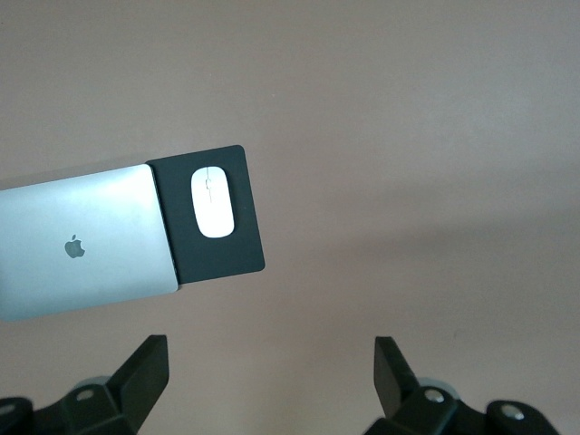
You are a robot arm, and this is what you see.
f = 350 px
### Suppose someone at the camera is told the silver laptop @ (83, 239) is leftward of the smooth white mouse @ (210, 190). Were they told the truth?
Yes

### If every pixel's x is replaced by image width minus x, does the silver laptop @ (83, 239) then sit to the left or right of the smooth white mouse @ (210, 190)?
Right

